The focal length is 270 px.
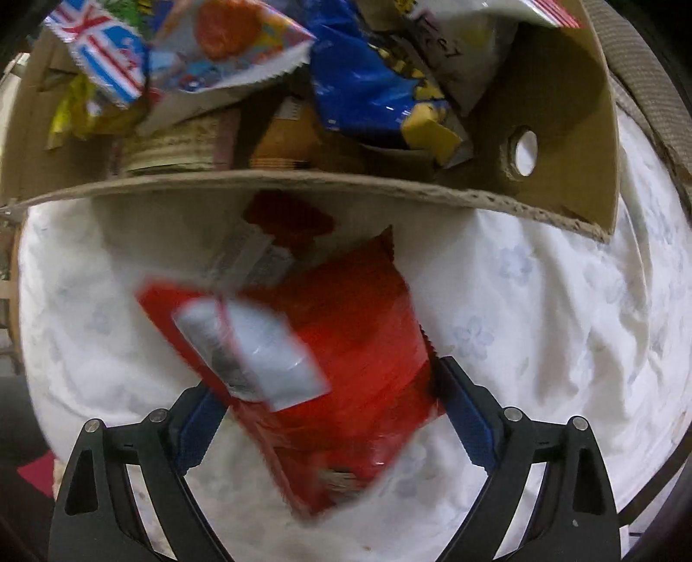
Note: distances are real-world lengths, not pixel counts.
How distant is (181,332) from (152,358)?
95mm

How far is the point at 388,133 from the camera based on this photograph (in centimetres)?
7.3

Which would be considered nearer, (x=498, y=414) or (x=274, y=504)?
(x=498, y=414)

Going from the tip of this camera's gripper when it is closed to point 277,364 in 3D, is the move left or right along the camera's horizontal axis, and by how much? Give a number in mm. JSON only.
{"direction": "left", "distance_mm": 17}

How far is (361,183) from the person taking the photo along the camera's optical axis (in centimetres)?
4.2

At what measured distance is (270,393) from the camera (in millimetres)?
70

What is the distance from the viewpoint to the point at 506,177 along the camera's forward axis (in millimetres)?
88

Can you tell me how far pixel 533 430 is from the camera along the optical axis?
55 mm

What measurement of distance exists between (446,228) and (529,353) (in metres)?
0.08

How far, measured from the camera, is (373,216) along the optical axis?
12.2cm

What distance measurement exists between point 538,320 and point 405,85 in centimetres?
12.6

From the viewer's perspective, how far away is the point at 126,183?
4.4cm

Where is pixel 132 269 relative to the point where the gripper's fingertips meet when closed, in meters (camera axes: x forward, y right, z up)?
(0.001, -0.127, 0.048)

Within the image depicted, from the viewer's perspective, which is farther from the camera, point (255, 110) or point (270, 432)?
point (255, 110)

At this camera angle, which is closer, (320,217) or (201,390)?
(201,390)

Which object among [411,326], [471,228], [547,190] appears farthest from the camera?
[471,228]

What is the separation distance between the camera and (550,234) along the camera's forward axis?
0.11 m

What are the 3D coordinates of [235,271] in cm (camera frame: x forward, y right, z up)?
(11.3, -4.5, 0.7)

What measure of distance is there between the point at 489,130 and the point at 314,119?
0.279 feet

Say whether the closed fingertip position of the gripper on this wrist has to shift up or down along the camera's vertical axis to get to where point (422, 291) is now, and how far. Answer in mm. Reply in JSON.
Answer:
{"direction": "up", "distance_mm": 35}

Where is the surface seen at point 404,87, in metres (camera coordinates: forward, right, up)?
(0.069, 0.023, 0.068)

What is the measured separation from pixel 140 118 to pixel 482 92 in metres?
0.18

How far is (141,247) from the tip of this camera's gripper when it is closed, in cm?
13.5

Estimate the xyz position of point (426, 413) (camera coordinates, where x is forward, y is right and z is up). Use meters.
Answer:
(0.099, 0.038, -0.053)

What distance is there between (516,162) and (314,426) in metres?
0.13

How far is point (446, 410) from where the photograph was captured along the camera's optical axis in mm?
91

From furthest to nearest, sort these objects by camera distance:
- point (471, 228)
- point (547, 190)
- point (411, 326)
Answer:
point (471, 228)
point (411, 326)
point (547, 190)
